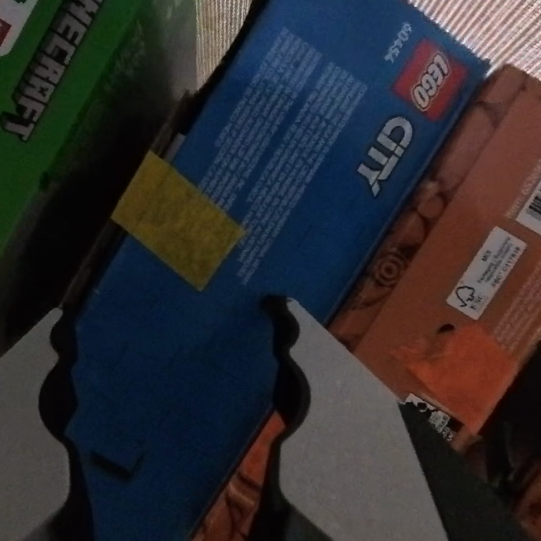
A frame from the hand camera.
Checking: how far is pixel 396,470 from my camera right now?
3.1 inches
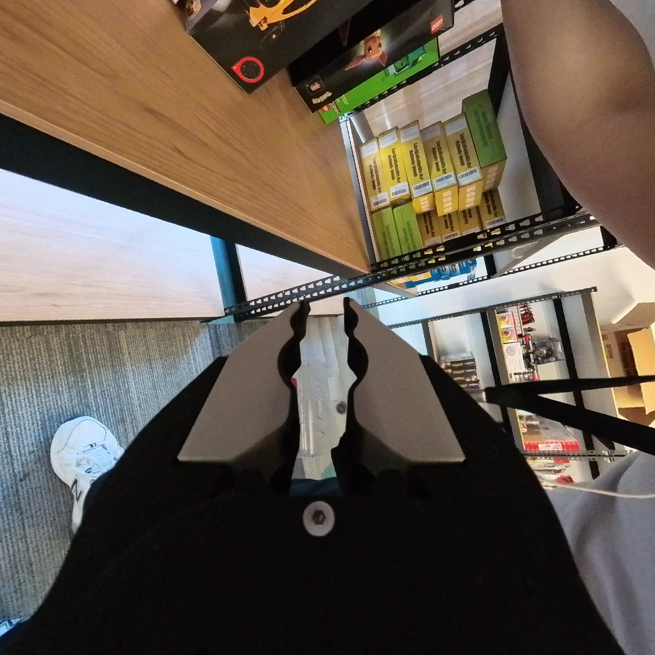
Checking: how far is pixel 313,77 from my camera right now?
19.9 inches
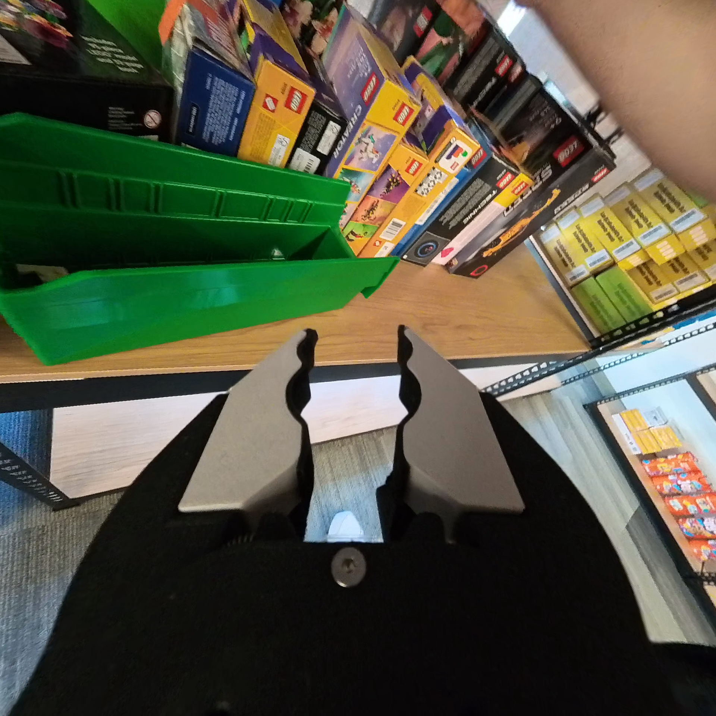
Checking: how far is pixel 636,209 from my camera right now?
38.3 inches
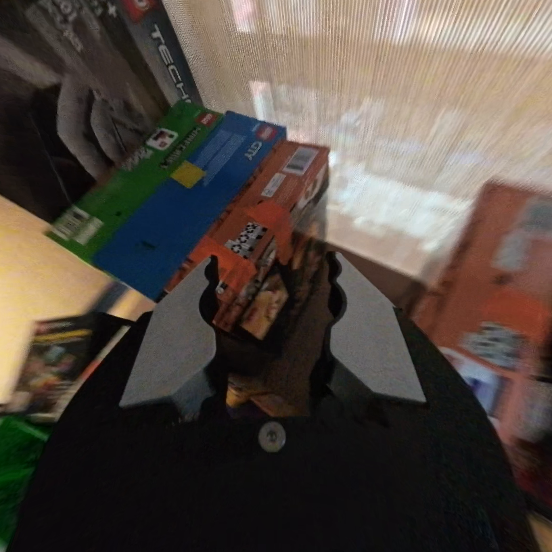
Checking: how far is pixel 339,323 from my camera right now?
3.3 inches
